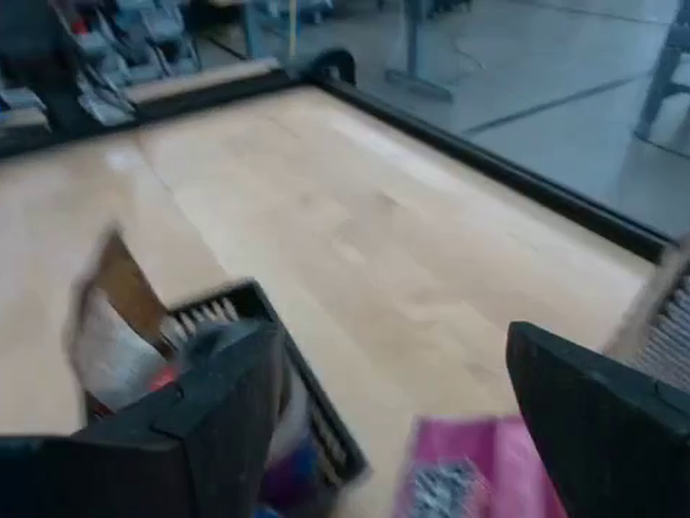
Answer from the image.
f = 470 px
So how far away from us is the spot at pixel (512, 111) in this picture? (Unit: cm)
About 274.2 cm.

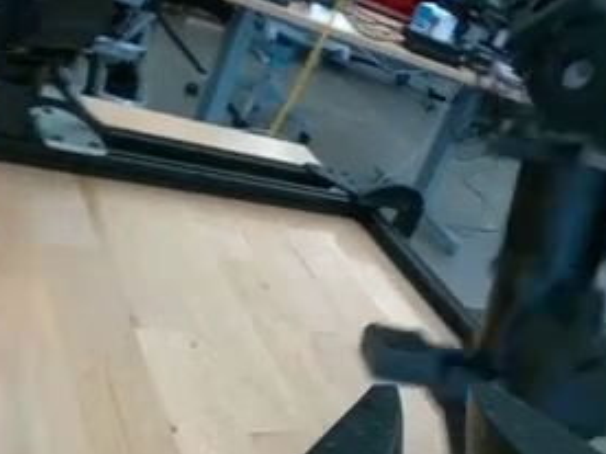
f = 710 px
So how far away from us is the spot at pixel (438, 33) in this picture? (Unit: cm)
About 280.2 cm.

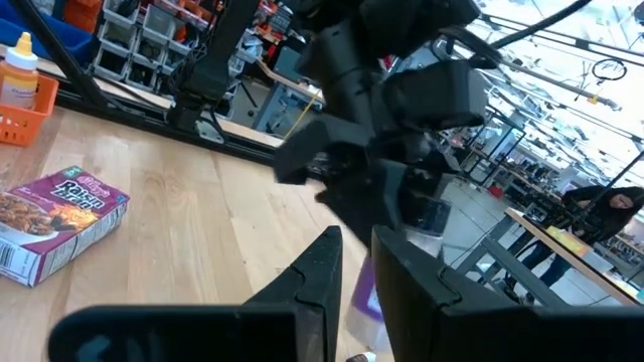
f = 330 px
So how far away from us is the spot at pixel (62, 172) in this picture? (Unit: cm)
About 34.6 cm.

